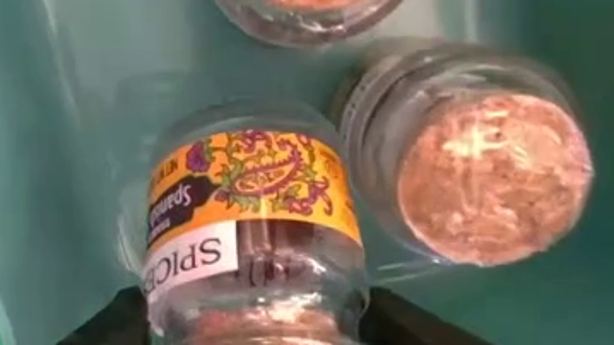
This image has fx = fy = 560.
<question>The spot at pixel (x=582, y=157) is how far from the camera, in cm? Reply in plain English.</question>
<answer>Approximately 9.4 centimetres.</answer>
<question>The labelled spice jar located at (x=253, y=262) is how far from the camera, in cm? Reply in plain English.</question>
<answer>Approximately 8.5 centimetres.</answer>
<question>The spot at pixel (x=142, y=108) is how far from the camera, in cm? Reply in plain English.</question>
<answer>Approximately 14.5 centimetres.</answer>
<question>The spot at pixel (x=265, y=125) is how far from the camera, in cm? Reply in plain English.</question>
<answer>Approximately 10.2 centimetres.</answer>
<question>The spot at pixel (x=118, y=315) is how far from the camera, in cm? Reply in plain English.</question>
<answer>Approximately 8.3 centimetres.</answer>
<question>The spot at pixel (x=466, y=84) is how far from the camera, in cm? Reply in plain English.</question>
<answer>Approximately 9.7 centimetres.</answer>
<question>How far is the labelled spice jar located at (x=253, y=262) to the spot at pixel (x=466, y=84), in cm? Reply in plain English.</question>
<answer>It's about 4.5 centimetres.</answer>
